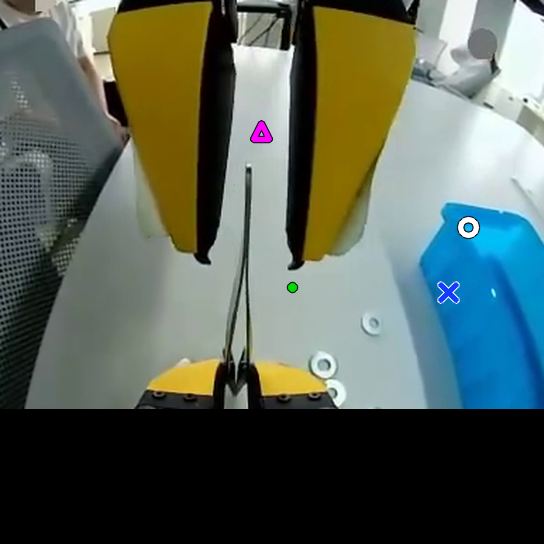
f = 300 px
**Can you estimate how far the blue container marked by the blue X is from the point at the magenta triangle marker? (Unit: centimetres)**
24

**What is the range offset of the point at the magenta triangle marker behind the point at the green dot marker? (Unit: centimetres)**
14

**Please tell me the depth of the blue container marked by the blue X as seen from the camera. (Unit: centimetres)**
17

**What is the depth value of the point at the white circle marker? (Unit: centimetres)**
19

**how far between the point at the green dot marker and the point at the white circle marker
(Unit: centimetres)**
14

